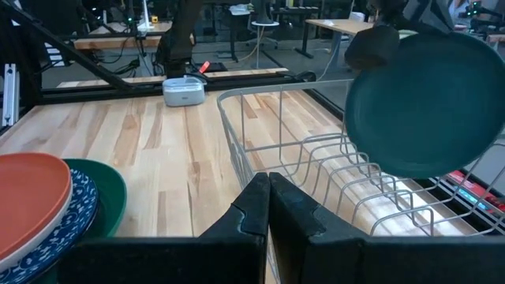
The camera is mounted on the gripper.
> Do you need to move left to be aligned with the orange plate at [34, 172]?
Yes.
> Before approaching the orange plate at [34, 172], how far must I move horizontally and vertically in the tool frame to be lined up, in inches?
left by 11.6, down by 3.9
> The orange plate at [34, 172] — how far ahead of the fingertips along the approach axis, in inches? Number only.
7.8
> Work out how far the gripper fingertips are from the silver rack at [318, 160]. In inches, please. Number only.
13.5
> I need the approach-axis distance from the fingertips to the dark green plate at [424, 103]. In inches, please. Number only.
9.8
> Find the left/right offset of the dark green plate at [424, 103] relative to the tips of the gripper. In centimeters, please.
right by 22.5
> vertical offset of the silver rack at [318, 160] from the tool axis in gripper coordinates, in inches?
down by 5.1
